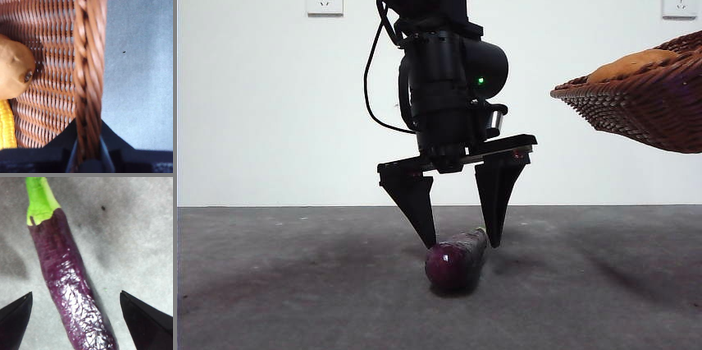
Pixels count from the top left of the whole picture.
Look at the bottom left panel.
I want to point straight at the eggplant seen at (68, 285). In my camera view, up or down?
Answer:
up
